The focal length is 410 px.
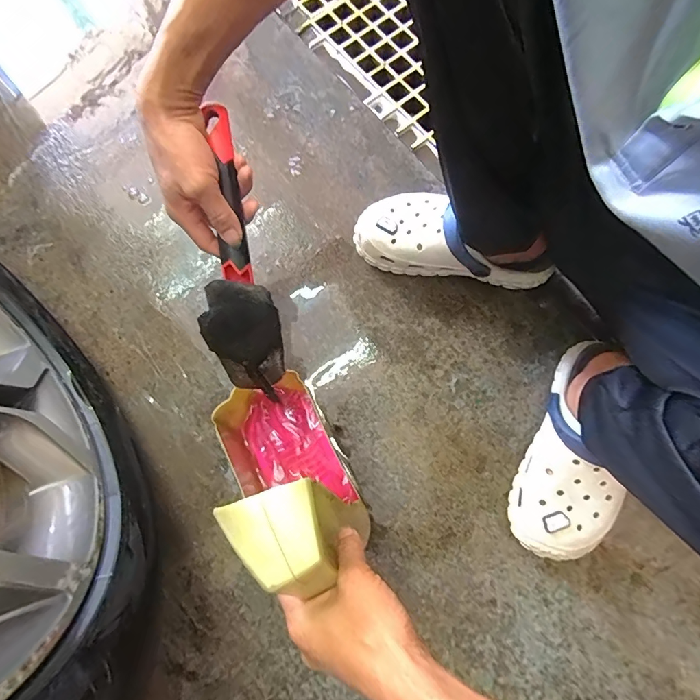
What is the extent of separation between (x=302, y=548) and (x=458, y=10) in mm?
352

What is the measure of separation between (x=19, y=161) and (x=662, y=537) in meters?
1.06

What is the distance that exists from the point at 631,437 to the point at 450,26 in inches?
12.96

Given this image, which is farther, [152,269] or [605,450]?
[152,269]

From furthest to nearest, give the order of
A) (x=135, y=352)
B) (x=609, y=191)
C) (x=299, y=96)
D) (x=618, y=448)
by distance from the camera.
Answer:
(x=299, y=96) > (x=135, y=352) > (x=618, y=448) > (x=609, y=191)

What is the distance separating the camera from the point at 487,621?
19.46 inches

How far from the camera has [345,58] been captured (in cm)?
69.1

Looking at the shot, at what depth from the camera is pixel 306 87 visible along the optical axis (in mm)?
673

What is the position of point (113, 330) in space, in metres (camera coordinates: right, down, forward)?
(-0.338, -0.027, 0.578)

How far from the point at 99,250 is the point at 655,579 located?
87.5 centimetres

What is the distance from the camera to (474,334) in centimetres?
58.0

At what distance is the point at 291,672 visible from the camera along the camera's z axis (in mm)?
479

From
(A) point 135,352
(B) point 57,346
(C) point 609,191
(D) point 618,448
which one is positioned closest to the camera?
(C) point 609,191

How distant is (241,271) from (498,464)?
40.4cm

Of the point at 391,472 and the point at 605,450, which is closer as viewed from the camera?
the point at 605,450

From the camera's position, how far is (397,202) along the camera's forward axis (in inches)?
22.60

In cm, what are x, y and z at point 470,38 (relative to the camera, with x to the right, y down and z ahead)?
(7.7, -20.0, 26.5)

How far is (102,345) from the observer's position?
0.57 m

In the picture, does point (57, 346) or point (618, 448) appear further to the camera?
point (57, 346)

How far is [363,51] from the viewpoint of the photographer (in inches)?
27.27

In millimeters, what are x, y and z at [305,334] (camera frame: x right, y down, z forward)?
(-64, -21, 579)

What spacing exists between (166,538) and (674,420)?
55.2cm

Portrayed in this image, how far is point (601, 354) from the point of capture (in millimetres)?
513
